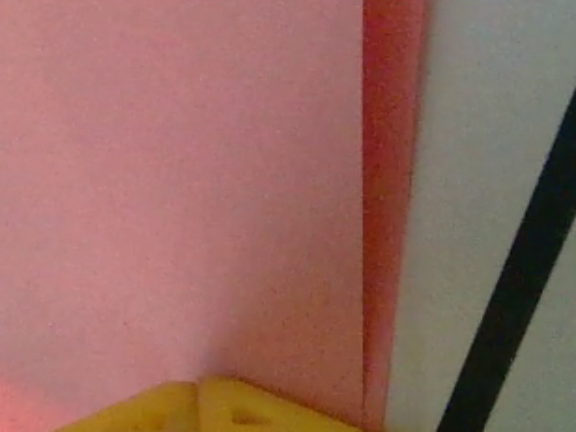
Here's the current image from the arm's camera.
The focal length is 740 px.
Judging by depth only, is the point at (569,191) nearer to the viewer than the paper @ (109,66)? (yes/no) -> yes
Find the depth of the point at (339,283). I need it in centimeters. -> about 8 centimeters
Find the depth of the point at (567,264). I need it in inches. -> about 3 inches
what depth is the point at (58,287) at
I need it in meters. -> about 0.11 meters
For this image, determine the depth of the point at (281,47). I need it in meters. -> about 0.08 meters
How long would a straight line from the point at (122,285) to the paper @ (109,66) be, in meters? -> about 0.03 meters
